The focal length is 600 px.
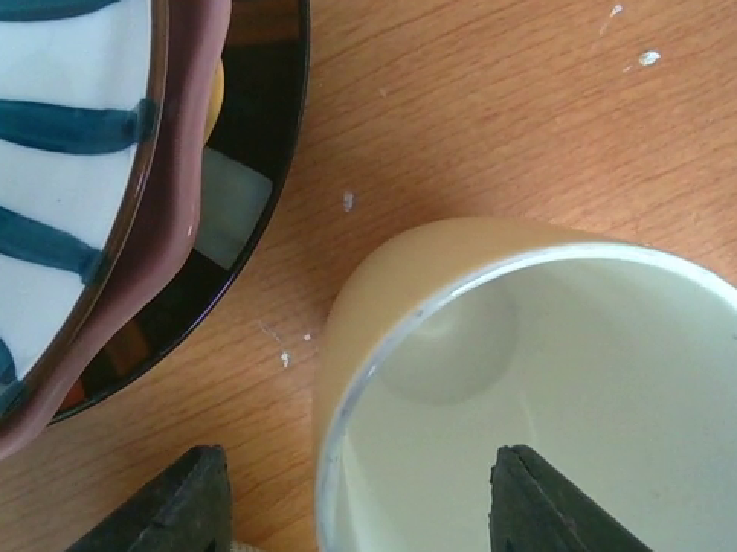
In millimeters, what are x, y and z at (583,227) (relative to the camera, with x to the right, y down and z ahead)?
(69, -16, 193)

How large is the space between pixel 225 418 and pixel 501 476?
0.407 ft

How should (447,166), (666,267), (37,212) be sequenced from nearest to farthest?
(666,267) < (37,212) < (447,166)

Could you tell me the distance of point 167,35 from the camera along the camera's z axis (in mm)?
101

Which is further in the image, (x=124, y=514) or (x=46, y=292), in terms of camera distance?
(x=46, y=292)

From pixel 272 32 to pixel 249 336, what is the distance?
9.1 centimetres

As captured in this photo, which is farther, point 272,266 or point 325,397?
point 272,266

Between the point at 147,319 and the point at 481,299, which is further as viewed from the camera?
the point at 481,299

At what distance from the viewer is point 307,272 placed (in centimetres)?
18.6

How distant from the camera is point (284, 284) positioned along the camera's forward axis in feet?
0.612

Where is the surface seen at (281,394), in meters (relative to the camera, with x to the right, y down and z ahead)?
(-0.028, 0.038, 0.193)

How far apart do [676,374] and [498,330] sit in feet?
0.252

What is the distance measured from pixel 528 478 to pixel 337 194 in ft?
0.392

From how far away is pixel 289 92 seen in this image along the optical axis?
0.151 m

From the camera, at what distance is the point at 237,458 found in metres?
0.196

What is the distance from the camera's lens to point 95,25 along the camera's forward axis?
10.5cm

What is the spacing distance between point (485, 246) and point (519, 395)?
9.8 cm

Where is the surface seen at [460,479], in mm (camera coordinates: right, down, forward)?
(25, 55, 164)

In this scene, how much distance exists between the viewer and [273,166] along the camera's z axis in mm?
154

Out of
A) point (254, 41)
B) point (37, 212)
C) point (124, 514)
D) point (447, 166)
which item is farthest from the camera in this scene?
point (447, 166)

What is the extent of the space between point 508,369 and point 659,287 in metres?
0.097

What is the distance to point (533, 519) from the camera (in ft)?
0.242

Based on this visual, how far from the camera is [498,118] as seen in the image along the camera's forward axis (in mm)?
183
